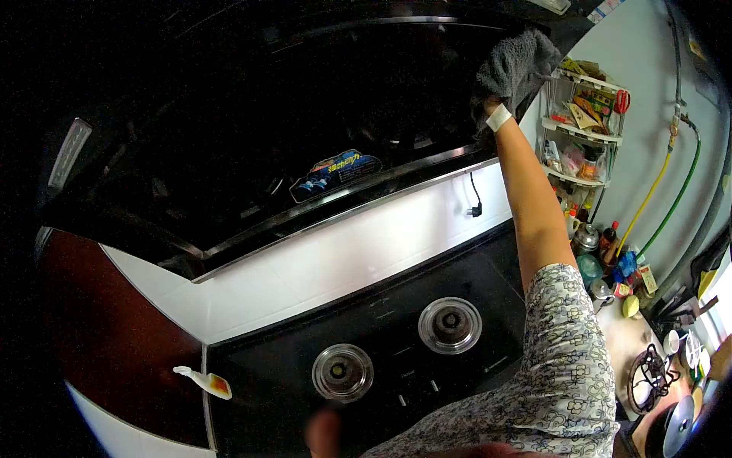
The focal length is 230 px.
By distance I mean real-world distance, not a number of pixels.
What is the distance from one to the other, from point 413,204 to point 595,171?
0.793m

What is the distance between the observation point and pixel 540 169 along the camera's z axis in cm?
26.8

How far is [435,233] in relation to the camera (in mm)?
845

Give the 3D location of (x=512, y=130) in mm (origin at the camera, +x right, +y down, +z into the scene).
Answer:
(177, -151, 286)

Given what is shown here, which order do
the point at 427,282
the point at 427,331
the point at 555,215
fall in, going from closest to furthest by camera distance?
the point at 555,215 → the point at 427,331 → the point at 427,282

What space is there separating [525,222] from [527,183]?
5.2cm

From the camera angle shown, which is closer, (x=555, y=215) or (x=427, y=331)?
(x=555, y=215)

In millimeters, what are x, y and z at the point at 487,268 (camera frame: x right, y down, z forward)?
(441, 160, 1008)

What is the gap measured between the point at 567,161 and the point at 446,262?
672mm

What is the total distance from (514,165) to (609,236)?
900 millimetres

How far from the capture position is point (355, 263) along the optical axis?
77.6cm

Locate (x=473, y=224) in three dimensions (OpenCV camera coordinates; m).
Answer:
(0.317, -0.037, 0.876)

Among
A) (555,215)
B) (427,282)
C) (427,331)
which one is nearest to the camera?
(555,215)

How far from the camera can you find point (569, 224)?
2.579 ft

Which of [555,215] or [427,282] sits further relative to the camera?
[427,282]

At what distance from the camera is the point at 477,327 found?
718 millimetres

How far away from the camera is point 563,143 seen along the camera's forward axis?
0.730 meters

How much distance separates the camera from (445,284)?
39.67 inches

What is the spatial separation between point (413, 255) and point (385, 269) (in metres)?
0.115

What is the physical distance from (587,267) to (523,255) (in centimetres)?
77.0

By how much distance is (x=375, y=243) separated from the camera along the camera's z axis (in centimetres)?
74.9

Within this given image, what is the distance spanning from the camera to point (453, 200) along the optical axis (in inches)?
31.31
